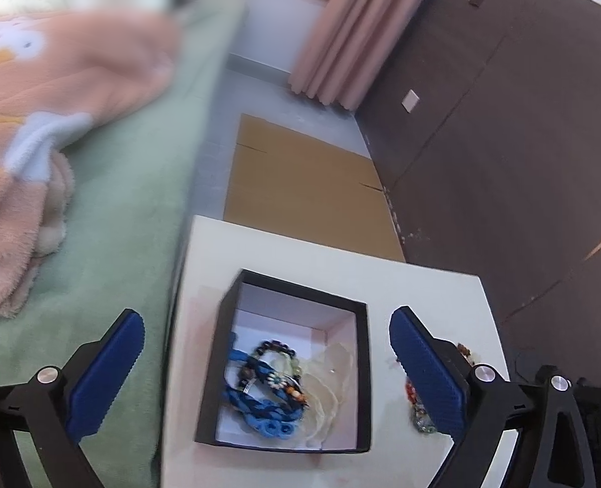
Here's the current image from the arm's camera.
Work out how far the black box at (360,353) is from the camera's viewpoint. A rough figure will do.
219 mm
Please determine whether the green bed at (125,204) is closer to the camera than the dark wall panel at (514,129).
yes
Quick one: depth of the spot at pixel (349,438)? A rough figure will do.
186 mm
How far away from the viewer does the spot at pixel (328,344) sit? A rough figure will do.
262 mm
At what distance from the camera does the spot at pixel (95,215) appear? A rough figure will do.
234 mm
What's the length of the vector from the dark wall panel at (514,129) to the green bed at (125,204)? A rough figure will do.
1026 mm
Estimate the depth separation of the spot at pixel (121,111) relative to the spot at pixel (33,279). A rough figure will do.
137 mm
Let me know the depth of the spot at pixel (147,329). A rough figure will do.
211 mm
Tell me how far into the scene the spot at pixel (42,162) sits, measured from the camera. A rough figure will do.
177 mm
